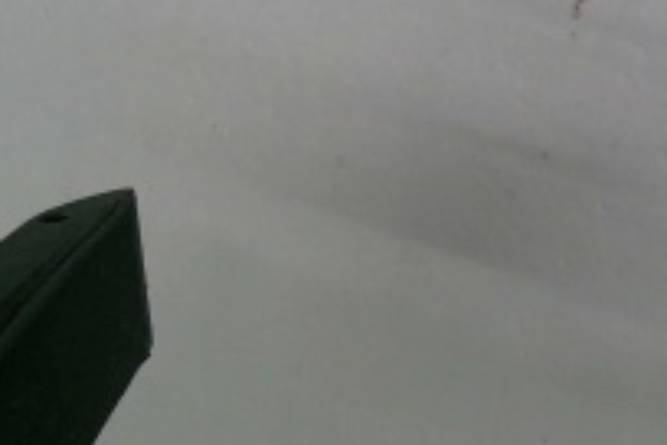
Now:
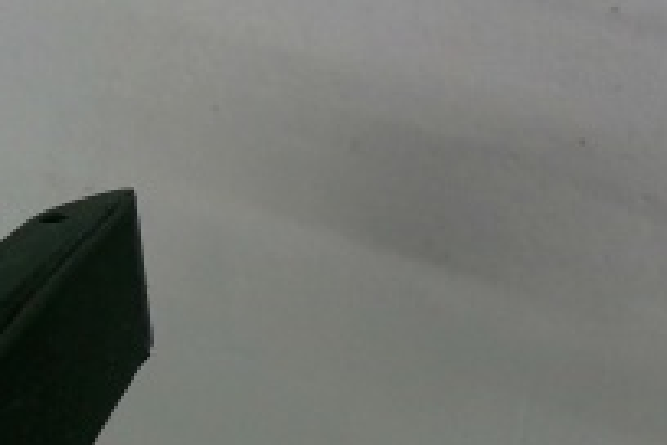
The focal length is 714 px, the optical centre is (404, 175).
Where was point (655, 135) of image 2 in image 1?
[612, 149]
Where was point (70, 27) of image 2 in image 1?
[84, 54]
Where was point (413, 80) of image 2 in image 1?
[392, 100]
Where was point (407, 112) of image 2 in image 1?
[386, 129]
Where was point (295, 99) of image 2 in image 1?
[286, 118]
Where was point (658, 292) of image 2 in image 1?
[617, 294]
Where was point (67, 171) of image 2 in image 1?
[80, 185]
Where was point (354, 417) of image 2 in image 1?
[340, 411]
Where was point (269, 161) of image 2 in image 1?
[263, 175]
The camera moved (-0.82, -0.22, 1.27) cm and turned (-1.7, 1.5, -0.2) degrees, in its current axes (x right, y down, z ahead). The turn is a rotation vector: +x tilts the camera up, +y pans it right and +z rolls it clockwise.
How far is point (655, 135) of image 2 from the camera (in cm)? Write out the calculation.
Same point in image 1: (612, 149)
Lens distortion: small
Without the rotation = (612, 149) rotated by (1.7, -1.5, 0.2) degrees = (592, 129)
Disparity in x = 592 - 655 = -63 px
Pixels from centre = 592 - 404 = 188 px
Depth = (focal length * move right - pixels from centre * move ahead) / disparity = (714 * (-0.82) - 188 * 1.27) / (-63) = (-585.48 - 238.76) / (-63) = -824.24 / (-63) = 13.1 cm
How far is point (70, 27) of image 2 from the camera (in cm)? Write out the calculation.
Same point in image 1: (84, 54)
Lens distortion: small
Without the rotation = (84, 54) rotated by (1.7, -1.5, 0.2) degrees = (60, 29)
Disparity in x = 60 - 70 = -10 px
Pixels from centre = 60 - 404 = -344 px
Depth = (focal length * move right - pixels from centre * move ahead) / disparity = (714 * (-0.82) - (-344) * 1.27) / (-10) = (-585.48 - (-436.88)) / (-10) = -148.6 / (-10) = 14.9 cm
